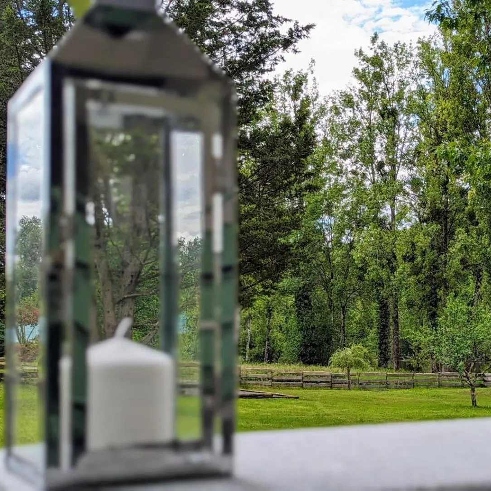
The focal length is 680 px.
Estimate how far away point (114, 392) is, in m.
0.640
